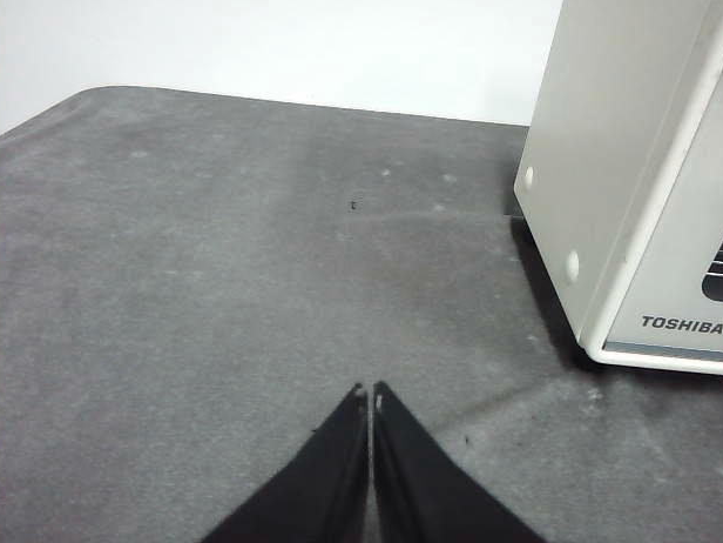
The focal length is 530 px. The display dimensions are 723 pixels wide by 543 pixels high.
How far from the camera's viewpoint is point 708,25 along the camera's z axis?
0.630 ft

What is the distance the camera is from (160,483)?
227mm

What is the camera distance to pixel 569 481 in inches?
9.58

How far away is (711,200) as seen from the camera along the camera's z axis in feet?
0.731

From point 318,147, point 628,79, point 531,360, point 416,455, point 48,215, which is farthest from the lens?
point 318,147

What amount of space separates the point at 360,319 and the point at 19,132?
426 millimetres

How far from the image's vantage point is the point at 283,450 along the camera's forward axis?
0.245 metres

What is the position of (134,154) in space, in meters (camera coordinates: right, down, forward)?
(-0.214, -0.110, 0.508)

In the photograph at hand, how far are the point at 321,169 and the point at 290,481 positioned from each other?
45.6 centimetres

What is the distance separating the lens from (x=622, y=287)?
249 millimetres

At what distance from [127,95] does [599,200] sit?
1.918 feet

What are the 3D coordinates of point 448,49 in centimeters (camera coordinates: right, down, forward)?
(10.5, -26.7, 64.2)

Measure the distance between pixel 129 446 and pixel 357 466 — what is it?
0.613 ft

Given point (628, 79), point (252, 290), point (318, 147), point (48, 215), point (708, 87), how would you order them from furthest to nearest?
1. point (318, 147)
2. point (48, 215)
3. point (252, 290)
4. point (628, 79)
5. point (708, 87)

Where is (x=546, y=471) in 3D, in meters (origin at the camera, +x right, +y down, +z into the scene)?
(0.086, 0.093, 0.247)

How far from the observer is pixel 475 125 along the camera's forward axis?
0.677 metres

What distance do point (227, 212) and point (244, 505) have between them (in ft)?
1.230

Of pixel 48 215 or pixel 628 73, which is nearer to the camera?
pixel 628 73

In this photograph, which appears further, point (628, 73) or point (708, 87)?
point (628, 73)

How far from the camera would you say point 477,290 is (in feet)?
1.203

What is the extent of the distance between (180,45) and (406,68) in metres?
0.274

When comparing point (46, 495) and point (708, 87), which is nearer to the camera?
point (708, 87)

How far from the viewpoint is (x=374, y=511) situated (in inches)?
8.75
